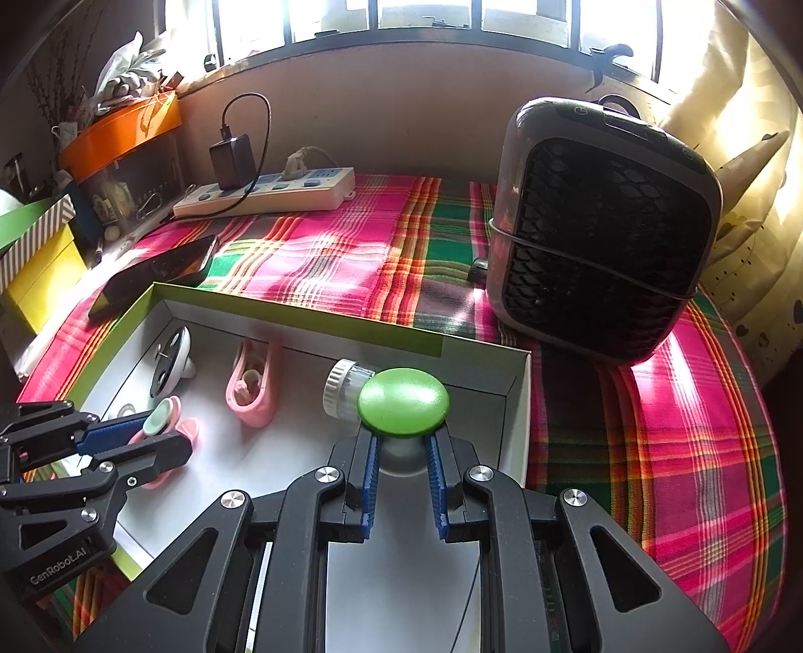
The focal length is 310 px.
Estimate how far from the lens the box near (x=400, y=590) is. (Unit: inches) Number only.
3.5
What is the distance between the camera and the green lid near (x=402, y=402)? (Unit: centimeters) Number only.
10.7
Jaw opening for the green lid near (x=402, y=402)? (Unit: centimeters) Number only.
3.2
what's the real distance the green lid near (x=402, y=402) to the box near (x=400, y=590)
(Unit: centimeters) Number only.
7.6
